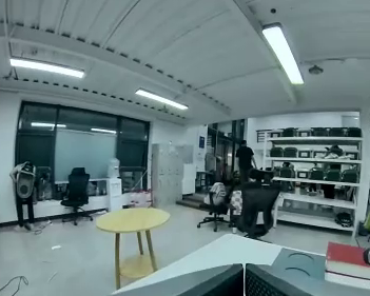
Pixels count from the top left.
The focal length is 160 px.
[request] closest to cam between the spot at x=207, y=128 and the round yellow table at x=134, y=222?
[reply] The round yellow table at x=134, y=222 is the nearer one.
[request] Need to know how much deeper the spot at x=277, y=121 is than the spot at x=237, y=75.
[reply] The gap is 2.07 m.
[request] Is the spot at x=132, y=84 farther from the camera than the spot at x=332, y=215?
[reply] Yes
